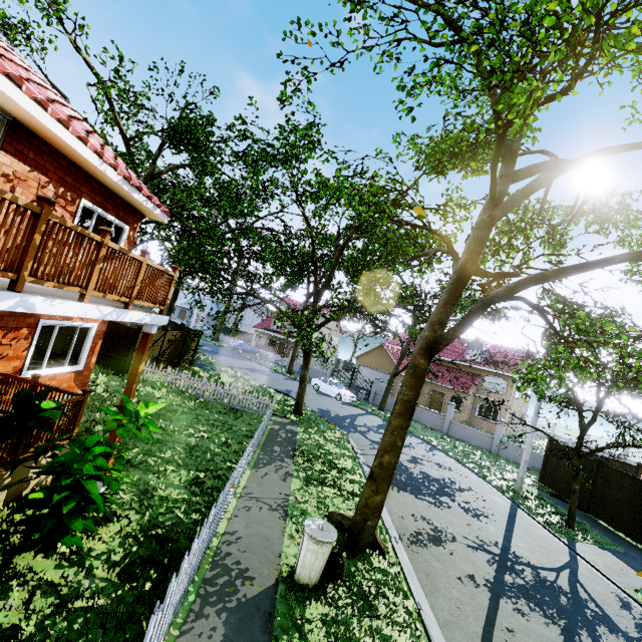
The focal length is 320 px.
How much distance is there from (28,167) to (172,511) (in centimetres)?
739

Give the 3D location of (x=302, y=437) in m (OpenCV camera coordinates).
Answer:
(-0.82, 5.17, 14.19)

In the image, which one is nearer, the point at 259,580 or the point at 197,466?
the point at 259,580

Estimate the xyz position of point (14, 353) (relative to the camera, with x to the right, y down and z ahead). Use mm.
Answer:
(-6720, 715, 7039)

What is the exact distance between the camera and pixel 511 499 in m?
14.3

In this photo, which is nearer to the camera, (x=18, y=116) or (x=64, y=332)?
(x=18, y=116)

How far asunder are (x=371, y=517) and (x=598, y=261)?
6.84 metres

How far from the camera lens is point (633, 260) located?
518 centimetres

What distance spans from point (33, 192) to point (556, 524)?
19.5 meters

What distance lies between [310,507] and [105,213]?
9502mm

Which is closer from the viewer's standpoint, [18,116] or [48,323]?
[18,116]

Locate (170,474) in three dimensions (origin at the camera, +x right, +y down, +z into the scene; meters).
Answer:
(-3.74, 3.82, 7.95)

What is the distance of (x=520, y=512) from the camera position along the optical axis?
13.1 meters

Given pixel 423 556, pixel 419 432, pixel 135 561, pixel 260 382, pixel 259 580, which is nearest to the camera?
pixel 135 561

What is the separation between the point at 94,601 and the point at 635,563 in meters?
16.0

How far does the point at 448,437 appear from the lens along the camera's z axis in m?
24.0

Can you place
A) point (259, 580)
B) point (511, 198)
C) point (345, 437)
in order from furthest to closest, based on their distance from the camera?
1. point (345, 437)
2. point (511, 198)
3. point (259, 580)

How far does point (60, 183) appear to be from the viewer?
6965mm

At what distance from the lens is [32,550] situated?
14.5ft

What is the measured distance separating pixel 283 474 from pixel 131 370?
569 cm

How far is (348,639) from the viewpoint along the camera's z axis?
493 cm

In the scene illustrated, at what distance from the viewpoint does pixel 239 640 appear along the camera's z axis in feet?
14.6

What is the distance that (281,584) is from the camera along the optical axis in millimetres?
5664
